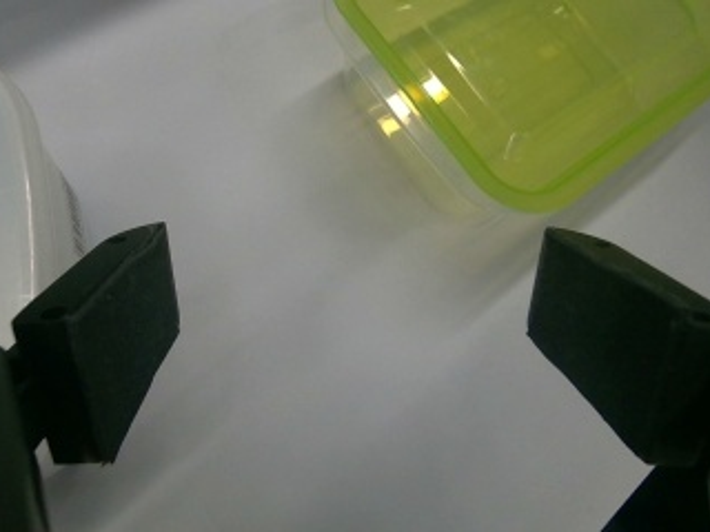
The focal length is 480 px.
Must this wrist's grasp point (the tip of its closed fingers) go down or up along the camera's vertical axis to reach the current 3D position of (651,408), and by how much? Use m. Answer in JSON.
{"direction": "down", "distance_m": 0.028}

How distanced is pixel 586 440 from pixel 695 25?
219 mm

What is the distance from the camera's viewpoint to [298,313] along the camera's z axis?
0.565ft

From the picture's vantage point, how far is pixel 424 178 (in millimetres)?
200

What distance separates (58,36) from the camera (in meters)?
0.179

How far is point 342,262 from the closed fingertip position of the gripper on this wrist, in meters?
0.074

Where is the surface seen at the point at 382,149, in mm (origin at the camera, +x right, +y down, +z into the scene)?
(11, -48, 199)

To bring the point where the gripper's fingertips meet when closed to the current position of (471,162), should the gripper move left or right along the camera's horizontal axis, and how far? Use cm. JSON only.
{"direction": "right", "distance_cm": 3.8}

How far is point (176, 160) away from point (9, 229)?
0.275 feet

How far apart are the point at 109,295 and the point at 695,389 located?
92 millimetres

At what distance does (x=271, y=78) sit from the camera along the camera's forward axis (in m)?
0.196

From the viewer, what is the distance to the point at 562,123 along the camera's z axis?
0.729 ft

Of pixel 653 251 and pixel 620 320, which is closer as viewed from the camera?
pixel 620 320

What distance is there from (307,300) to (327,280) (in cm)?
1.1

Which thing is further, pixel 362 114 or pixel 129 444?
pixel 362 114

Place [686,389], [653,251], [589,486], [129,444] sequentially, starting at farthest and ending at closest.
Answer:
[653,251] > [589,486] > [129,444] > [686,389]

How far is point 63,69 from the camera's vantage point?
0.176 metres

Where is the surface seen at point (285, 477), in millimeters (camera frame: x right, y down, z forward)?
(-23, 70, 156)

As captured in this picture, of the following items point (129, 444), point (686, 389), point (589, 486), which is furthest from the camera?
point (589, 486)

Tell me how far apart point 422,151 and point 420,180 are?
0.044ft

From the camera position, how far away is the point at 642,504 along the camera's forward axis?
0.183m

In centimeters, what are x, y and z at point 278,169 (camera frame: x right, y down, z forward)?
(-3.0, -3.8, 18.6)

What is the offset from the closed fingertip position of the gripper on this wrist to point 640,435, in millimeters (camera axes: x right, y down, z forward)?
(50, 33, -25)

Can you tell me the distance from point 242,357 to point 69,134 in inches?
4.12

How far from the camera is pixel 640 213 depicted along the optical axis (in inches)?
8.71

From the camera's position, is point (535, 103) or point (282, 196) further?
point (535, 103)

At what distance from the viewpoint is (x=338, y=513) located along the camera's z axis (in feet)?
0.516
